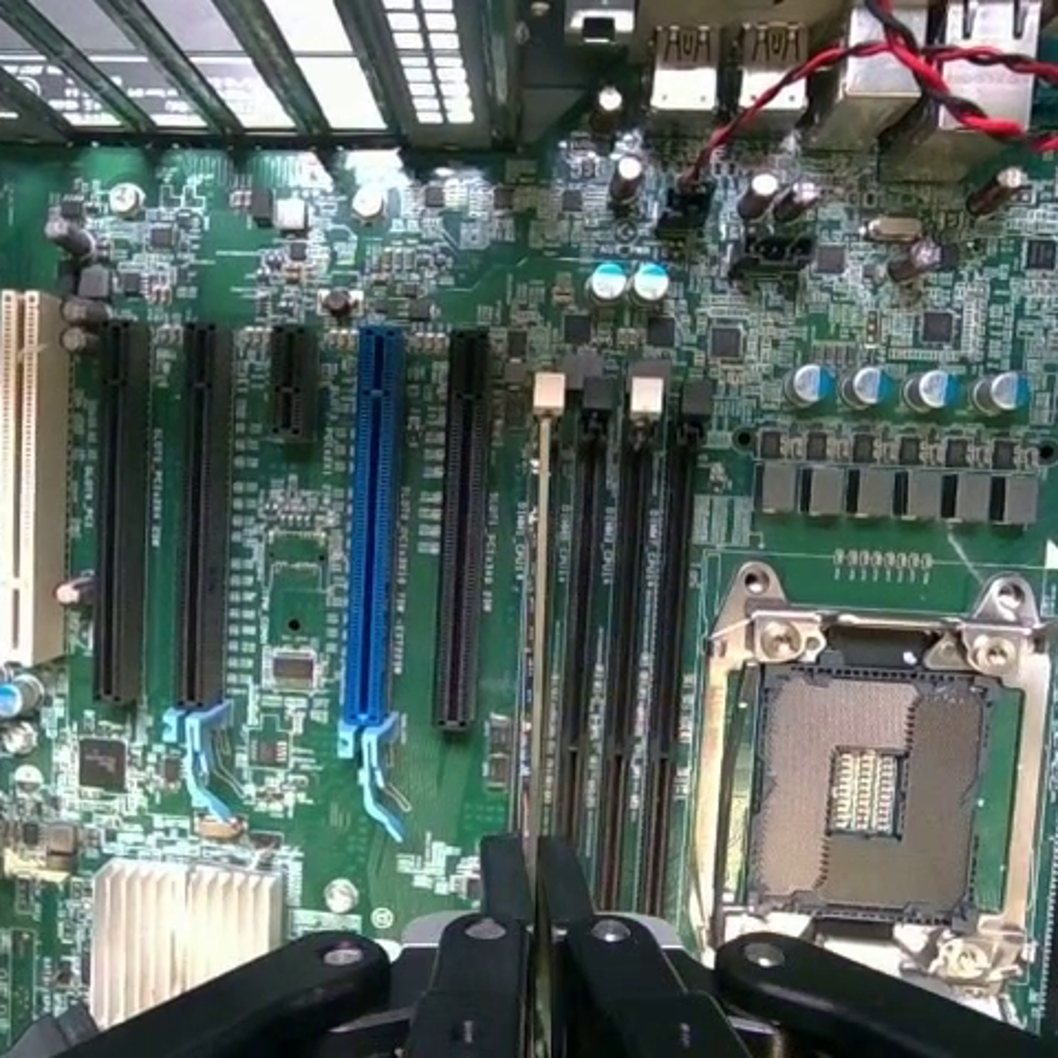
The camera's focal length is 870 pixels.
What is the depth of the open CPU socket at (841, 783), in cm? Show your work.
Physical size ≈ 7.7 cm
Opposite edges: (699, 775), (1040, 796)
Size in the image = √((1040 - 699)² + (796 - 775)²) = 342 px
Depth = focal length × physical size / size in the image = 870 × 7.7 / 342 = 19.6 cm
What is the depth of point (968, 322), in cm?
19.2
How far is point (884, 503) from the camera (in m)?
0.190
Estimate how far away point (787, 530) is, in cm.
19.7
